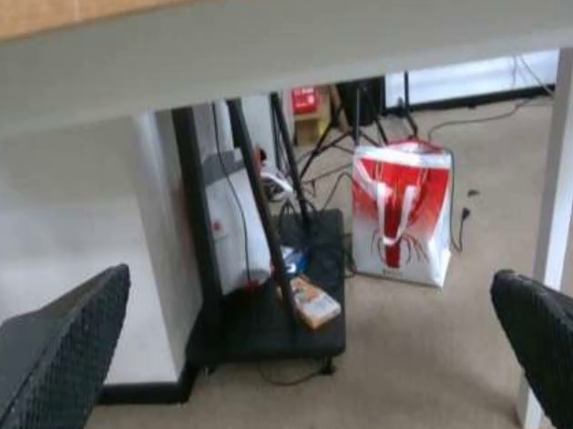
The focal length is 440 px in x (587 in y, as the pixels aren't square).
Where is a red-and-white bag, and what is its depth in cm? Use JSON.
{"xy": [402, 191], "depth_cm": 125.8}
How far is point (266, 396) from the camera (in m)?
1.080
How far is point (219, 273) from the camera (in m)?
1.183
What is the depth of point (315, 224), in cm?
154.0
